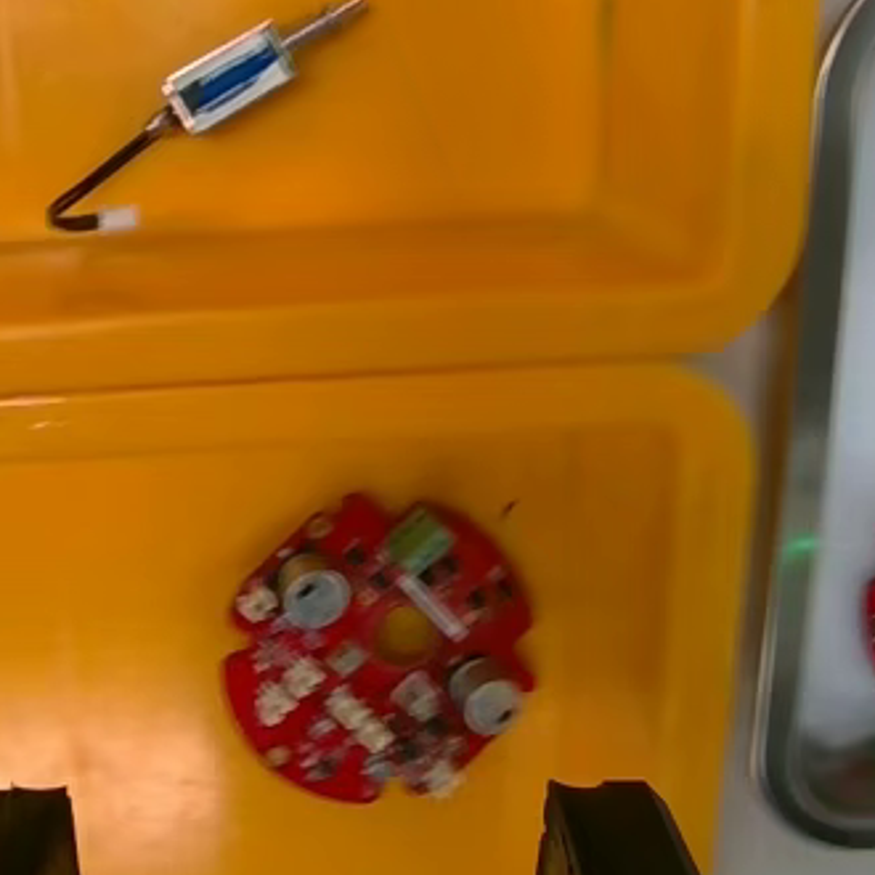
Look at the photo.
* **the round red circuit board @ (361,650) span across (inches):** 3.6
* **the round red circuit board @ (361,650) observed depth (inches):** 11.8
